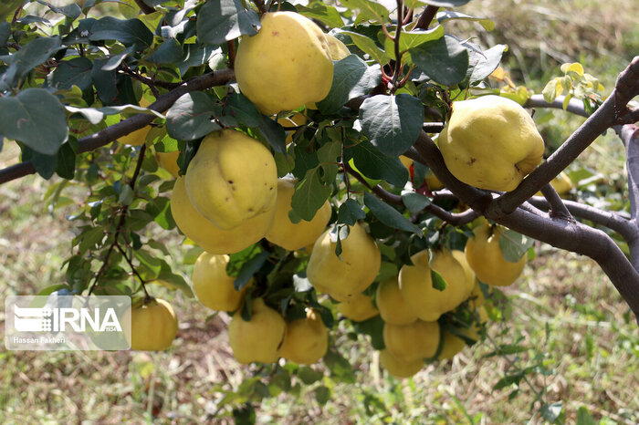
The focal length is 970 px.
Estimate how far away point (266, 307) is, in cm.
121.9
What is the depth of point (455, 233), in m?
1.172
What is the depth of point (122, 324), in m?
1.205
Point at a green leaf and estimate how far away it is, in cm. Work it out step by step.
Position in the image: (122, 32)
Edge pixels: (91, 27), (152, 36)
Size in pixels = sqrt((152 - 91)^2 + (36 - 27)^2) = 62 px
Actual size ≈ 5.7 cm
Depth = focal length * actual size / size in pixels = 970 * 5.7 / 62 = 89.2 cm
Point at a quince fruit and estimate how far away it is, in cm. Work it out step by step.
Position in the image: (490, 143)
Edge pixels: (444, 129), (541, 158)
Size in pixels = sqrt((541 - 444)^2 + (158 - 129)^2) = 101 px
Actual size ≈ 9.1 cm
Depth = focal length * actual size / size in pixels = 970 * 9.1 / 101 = 87.4 cm
